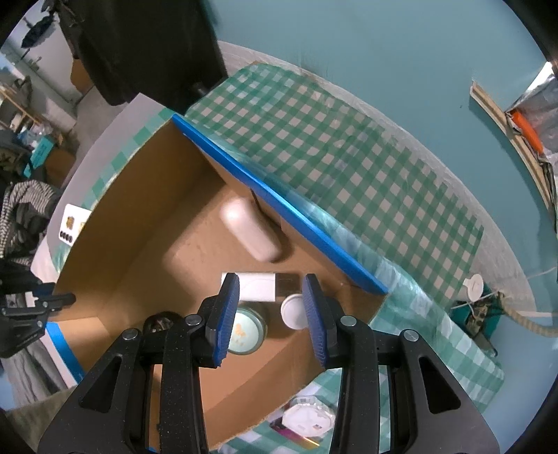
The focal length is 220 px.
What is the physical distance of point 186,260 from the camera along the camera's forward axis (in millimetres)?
242

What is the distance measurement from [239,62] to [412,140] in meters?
0.85

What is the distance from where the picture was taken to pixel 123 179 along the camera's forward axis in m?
0.16

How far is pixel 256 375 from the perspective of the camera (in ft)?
0.67

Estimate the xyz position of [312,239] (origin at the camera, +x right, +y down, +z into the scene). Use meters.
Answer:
(0.023, 0.009, 0.146)

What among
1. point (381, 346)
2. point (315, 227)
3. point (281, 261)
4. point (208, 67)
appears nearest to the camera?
point (381, 346)

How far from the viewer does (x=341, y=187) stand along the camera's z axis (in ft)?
1.94

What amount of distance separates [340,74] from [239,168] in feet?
2.21

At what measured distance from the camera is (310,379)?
11.2cm

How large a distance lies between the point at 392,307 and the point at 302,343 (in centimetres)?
12.1

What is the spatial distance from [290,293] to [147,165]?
20.0cm

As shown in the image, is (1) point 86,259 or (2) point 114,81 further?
(2) point 114,81

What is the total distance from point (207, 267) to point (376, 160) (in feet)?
1.94

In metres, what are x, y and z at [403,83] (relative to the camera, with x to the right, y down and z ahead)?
(0.355, -0.401, 0.430)

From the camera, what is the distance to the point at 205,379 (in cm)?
21.0

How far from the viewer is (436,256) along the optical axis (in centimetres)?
54.9

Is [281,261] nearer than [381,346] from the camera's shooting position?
No

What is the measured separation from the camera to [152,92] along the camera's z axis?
2.294 ft

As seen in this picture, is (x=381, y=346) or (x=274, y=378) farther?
(x=274, y=378)

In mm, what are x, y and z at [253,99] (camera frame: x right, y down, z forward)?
(-89, -469, 693)

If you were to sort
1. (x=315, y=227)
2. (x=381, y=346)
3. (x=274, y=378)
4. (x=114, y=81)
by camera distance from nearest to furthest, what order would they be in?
(x=381, y=346) < (x=315, y=227) < (x=274, y=378) < (x=114, y=81)

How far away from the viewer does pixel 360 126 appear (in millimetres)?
620

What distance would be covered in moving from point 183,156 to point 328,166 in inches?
18.93
